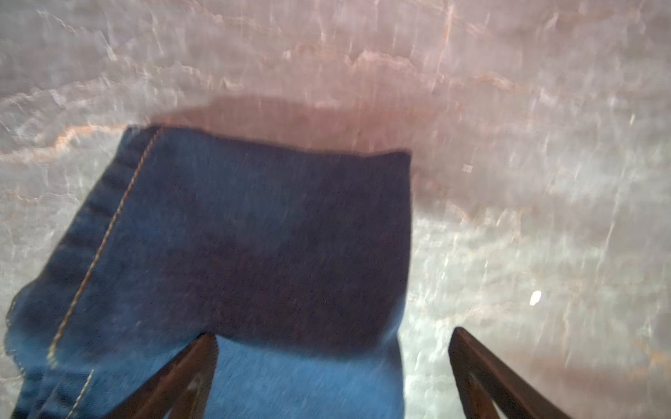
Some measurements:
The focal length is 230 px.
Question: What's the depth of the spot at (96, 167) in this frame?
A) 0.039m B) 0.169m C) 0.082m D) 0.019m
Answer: B

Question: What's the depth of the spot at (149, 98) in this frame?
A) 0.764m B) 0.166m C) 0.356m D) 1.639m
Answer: B

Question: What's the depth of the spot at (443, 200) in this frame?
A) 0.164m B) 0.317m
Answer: A

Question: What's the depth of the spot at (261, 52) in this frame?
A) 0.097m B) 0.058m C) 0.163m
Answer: C

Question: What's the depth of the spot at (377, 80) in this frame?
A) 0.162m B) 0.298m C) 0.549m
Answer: A

